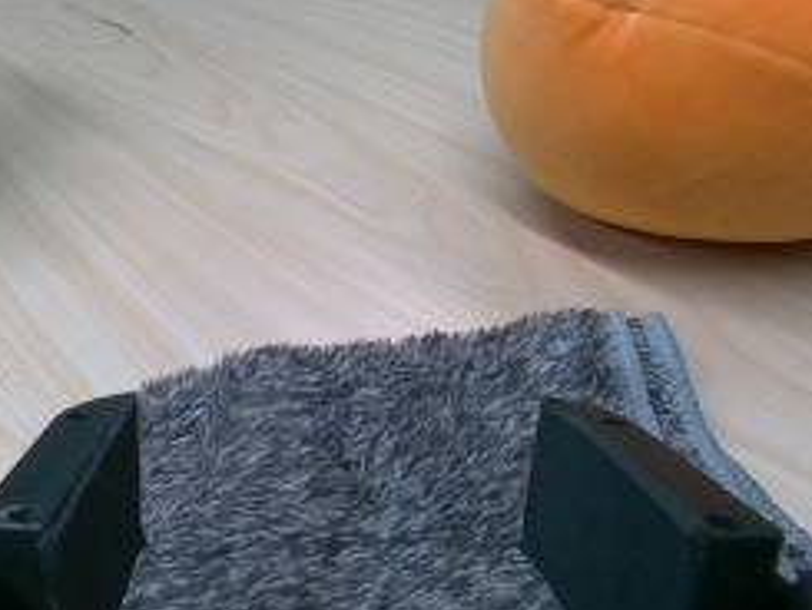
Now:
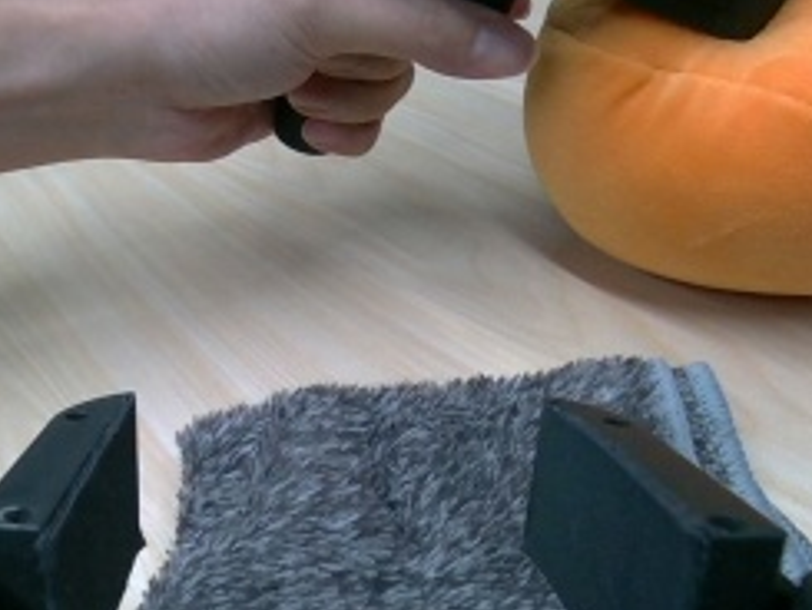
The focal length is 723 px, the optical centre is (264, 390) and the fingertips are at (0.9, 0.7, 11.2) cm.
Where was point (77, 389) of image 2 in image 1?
[25, 359]
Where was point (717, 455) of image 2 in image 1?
[671, 405]
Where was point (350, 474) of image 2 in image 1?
[303, 435]
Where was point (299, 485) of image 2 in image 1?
[249, 447]
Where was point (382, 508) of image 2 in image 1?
[336, 468]
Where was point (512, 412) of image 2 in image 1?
[466, 368]
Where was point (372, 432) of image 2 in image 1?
[325, 392]
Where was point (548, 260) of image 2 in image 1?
[503, 214]
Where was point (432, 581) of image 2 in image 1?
[386, 541]
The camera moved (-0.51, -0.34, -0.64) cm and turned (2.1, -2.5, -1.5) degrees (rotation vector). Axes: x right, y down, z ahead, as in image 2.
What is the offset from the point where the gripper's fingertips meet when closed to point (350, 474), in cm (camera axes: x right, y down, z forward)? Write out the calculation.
Match in image 1: (303, 435)
Lens distortion: small
Corrected for the turn = (303, 435) rotated by (-2.1, 2.5, 1.5) degrees = (333, 463)
Parallax in x = 333 - 350 = -17 px
Pixels from centre = 333 - 264 = 69 px
Depth = (focal length * move right - pixels from centre * move ahead) / parallax = (723 * (-0.51) - 69 * (-0.64)) / (-17) = (-368.73 - (-44.16)) / (-17) = -324.57 / (-17) = 19.1 cm
Right of the camera = (x - centre x) * depth / focal length = (350 - 264) * 19.1 / 723 = 2.3 cm
Down from the camera = (y - centre y) * depth / focal length = (474 - 390) * 19.1 / 723 = 2.2 cm
Offset = (right, down, depth) - fingertips = (2.3, 2.2, 19.1) - (0.9, 0.7, 11.2) = (1.4, 1.5, 7.9) cm
Between the fingers? no
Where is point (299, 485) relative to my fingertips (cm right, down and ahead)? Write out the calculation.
Match in image 1: (249, 447)
Lens distortion: small
Corrected for the turn = (249, 447) rotated by (-2.1, 2.5, 1.5) degrees = (279, 474)
Parallax in x = 279 - 299 = -20 px
Pixels from centre = 279 - 264 = 15 px
Depth = (focal length * move right - pixels from centre * move ahead) / parallax = (723 * (-0.51) - 15 * (-0.64)) / (-20) = (-368.73 - (-9.6)) / (-20) = -359.13 / (-20) = 18.0 cm
Right of the camera = (x - centre x) * depth / focal length = (299 - 264) * 18.0 / 723 = 0.9 cm
Down from the camera = (y - centre y) * depth / focal length = (485 - 390) * 18.0 / 723 = 2.4 cm
Offset = (right, down, depth) - fingertips = (0.9, 2.4, 18.0) - (0.9, 0.7, 11.2) = (0.0, 1.7, 6.8) cm
Between the fingers? no
